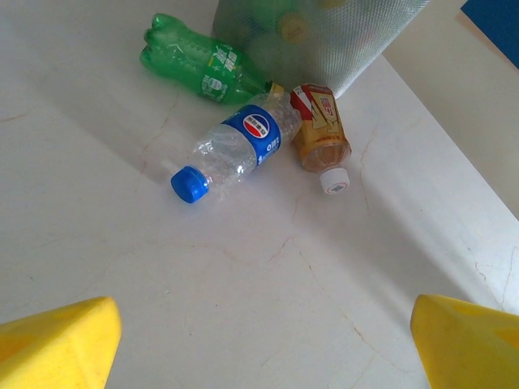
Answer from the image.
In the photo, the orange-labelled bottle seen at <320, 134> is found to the right of the gripper.
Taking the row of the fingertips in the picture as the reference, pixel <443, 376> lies below it.
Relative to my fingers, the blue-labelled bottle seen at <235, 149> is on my left.
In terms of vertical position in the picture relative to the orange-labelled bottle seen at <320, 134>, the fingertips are further down.
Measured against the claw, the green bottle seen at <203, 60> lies left.
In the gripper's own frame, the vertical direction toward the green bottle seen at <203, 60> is up.
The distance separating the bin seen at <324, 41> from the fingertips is 33.2 cm.
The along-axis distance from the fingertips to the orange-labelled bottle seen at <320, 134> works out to 27.5 cm.
